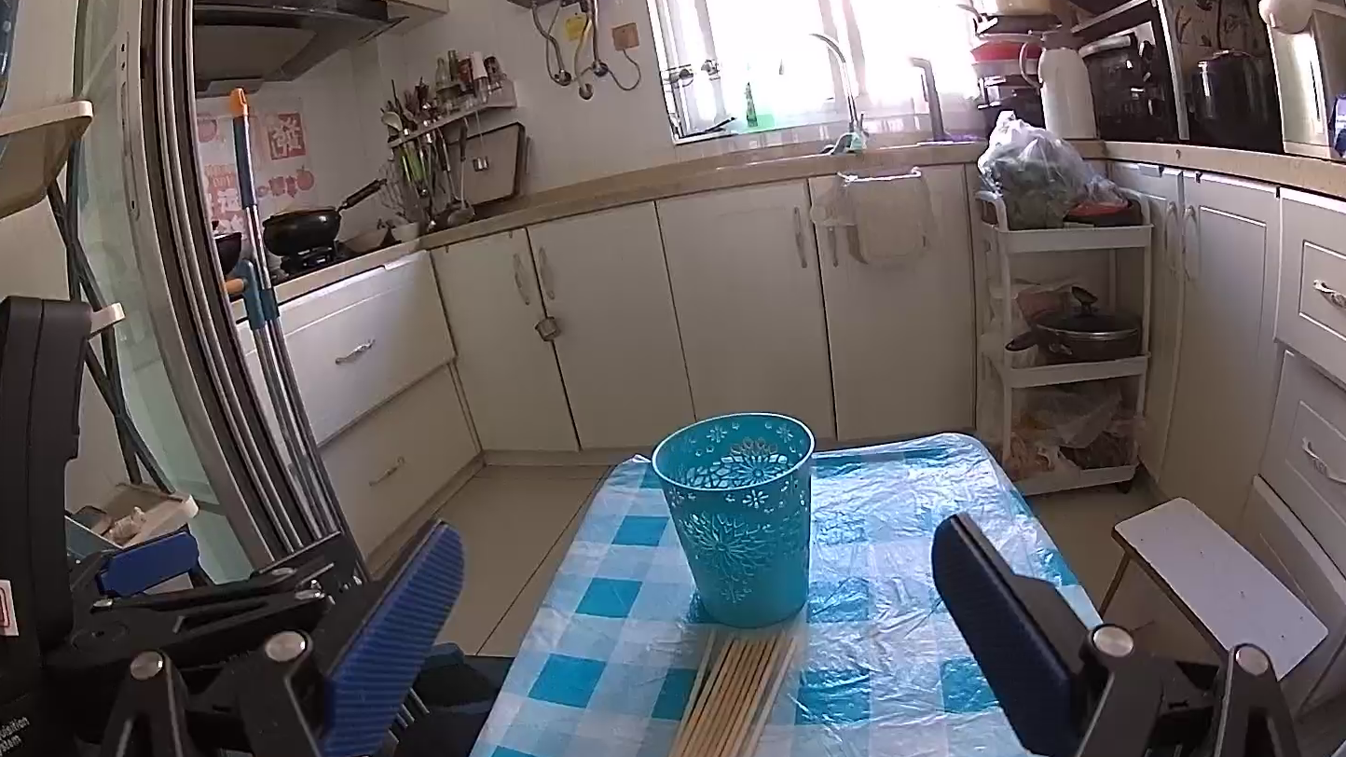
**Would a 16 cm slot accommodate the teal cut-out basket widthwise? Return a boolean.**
True

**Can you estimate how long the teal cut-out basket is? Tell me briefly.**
Somewhere around 19.2 cm.

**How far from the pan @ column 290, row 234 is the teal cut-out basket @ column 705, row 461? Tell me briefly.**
~147.9 cm

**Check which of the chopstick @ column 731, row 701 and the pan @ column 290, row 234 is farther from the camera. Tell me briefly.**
That's the pan.

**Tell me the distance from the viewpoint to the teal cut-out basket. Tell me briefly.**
Roughly 52.1 cm.

